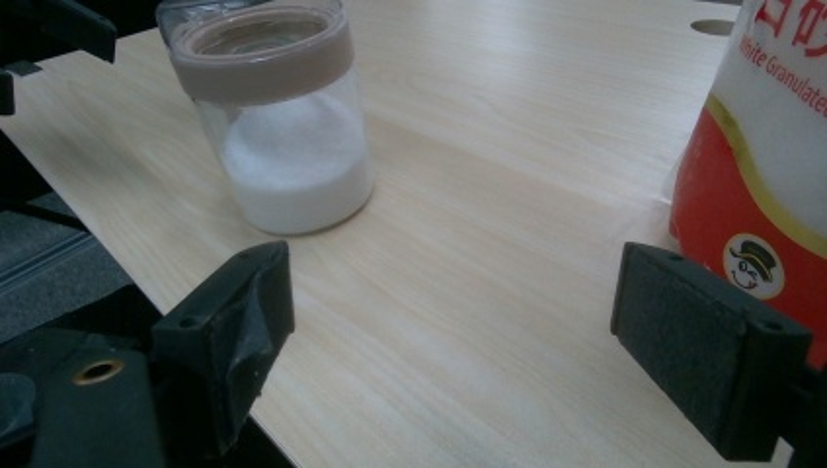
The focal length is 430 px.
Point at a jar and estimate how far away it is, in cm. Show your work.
Pixel: (283, 117)
Endpoints: (201, 122), (359, 99)
Size in the image = √((359 − 201)² + (122 − 99)²) = 160 px
Actual size ≈ 7.4 cm
Distance = focal length × actual size ÷ size in the image = 430 × 7.4 ÷ 160 = 19.9 cm
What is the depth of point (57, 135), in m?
0.34
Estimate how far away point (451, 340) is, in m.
0.17
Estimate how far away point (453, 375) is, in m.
0.16
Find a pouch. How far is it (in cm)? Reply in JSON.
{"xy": [757, 155], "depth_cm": 13.4}
